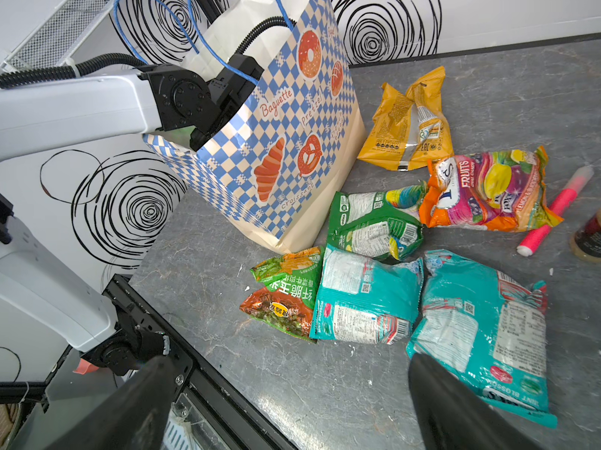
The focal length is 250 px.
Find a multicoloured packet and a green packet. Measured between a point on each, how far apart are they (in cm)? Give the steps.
Multicoloured packet: pixel (487, 189), depth ≈ 33.8 cm
Green packet: pixel (374, 224), depth ≈ 36.1 cm
Offset in the image plane ≈ 15.0 cm
Depth offset = 36.1 - 33.8 = 2.3 cm
Total distance = sqrt(offset in the image plane^2 + depth offset^2) = sqrt(15.0^2 + 2.3^2) = 15.2 cm
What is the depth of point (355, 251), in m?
0.383
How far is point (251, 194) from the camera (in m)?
0.292
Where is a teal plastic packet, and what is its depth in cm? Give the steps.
Pixel: (369, 293)
Edges: (318, 291), (417, 307)
Size in the image = sqrt((417 - 318)^2 + (307 - 291)^2) = 100 px
Physical size ≈ 12.9 cm
Distance = focal length * physical size / size in the image = 250 * 12.9 / 100 = 32.2 cm
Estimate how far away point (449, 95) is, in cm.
47.4
